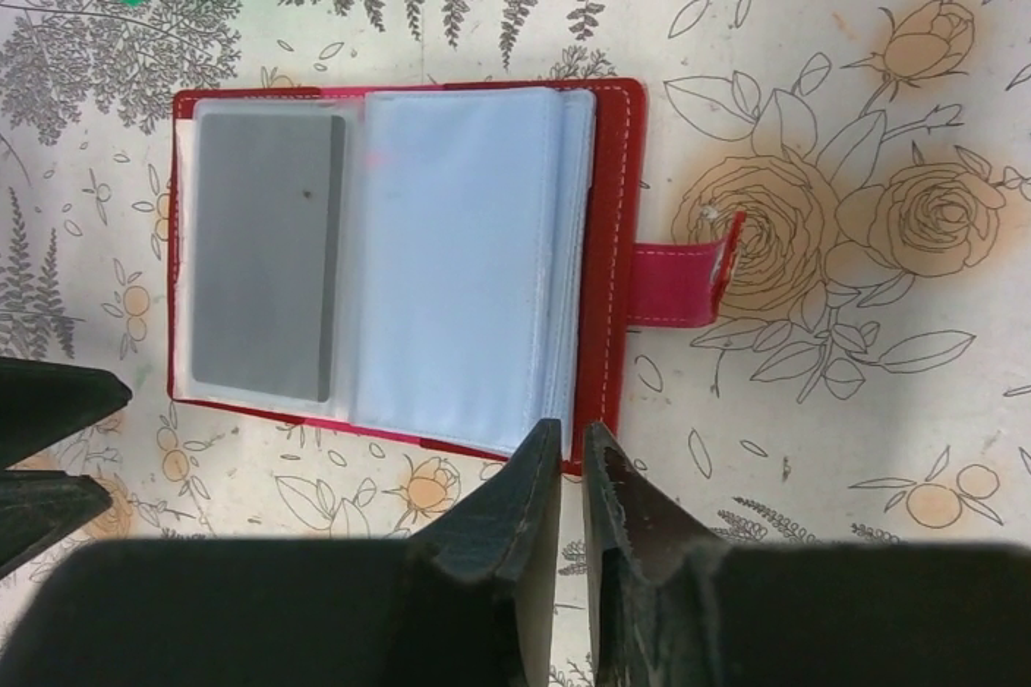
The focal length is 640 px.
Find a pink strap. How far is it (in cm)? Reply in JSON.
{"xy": [683, 271], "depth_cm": 16.3}
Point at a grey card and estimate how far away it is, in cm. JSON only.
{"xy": [268, 147], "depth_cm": 19.2}
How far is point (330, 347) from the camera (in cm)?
19.0
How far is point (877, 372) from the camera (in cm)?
15.0
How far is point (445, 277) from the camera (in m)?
0.172
